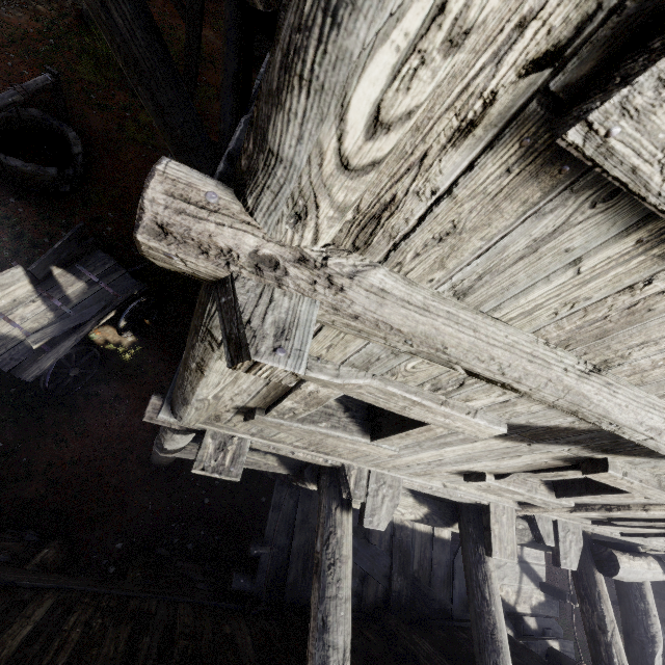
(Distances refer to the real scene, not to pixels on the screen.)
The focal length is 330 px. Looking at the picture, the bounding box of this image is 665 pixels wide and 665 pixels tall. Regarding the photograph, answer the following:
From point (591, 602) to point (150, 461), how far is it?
8.36 m

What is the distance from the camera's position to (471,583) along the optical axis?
4.32m

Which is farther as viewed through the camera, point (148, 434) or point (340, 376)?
point (148, 434)

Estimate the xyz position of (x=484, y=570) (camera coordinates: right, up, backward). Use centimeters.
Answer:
(198, -310, -432)

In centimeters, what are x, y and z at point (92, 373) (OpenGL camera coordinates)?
(-542, -93, -752)

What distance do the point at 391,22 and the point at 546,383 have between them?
4.43 ft

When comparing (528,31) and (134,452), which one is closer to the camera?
(528,31)

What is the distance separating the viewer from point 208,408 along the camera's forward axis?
2.73m

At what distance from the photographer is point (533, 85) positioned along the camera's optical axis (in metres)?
0.65

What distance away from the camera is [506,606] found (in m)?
7.54

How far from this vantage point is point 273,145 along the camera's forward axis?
80 cm

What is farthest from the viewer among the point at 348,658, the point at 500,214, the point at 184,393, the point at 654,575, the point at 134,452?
the point at 134,452

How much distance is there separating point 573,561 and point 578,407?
4.81m

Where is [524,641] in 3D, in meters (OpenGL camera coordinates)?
(4.13, -6.66, -7.16)

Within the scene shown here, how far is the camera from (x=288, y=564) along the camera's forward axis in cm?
578

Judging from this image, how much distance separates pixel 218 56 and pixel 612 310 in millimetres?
16036

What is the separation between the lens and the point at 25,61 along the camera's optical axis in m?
9.25

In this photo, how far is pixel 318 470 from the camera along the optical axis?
15.9 feet

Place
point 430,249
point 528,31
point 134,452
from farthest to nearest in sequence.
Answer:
point 134,452
point 430,249
point 528,31

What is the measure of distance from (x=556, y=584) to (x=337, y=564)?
11.2m

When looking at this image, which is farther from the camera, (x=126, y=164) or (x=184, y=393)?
(x=126, y=164)

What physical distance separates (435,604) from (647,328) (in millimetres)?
7767

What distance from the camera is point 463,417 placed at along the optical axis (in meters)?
1.96
